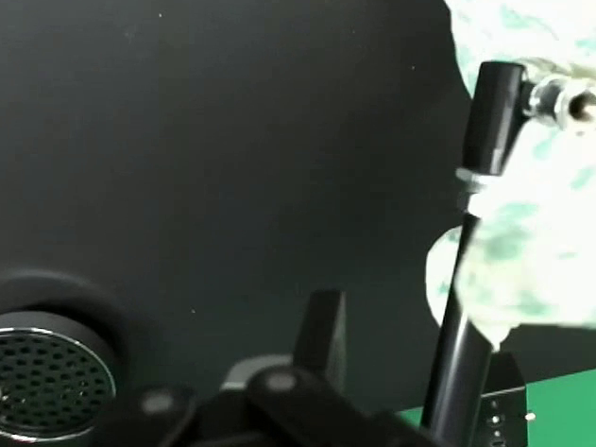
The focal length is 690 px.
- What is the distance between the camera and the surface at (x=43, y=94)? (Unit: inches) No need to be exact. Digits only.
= 15
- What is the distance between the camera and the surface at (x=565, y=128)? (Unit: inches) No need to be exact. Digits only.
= 7
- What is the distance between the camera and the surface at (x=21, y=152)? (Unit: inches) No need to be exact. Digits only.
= 15
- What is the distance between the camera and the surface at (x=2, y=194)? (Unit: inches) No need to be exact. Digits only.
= 16
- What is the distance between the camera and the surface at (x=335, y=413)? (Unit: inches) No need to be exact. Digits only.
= 4
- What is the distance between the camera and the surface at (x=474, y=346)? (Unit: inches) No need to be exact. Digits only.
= 9
